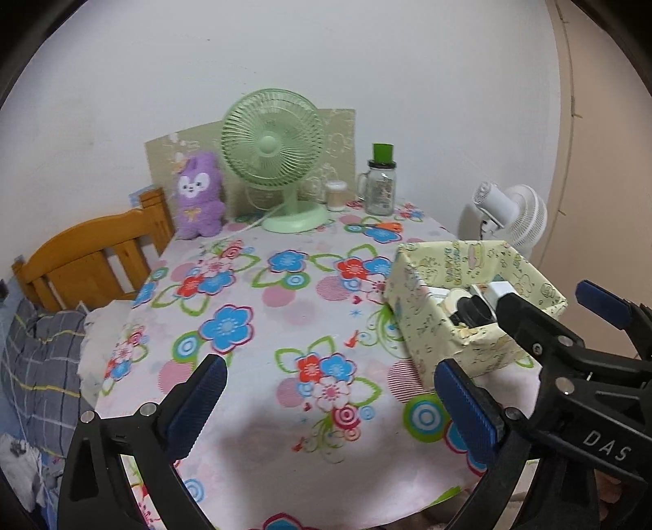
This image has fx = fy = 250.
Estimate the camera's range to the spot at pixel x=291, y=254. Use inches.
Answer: ~19 inches
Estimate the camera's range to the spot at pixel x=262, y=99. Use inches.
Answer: ~14 inches
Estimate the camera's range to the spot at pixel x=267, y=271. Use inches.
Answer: ~17 inches
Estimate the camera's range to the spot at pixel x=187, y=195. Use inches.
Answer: ~20 inches
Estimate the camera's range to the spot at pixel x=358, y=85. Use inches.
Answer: ~21 inches
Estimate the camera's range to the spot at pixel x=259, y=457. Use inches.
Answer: ~8 inches
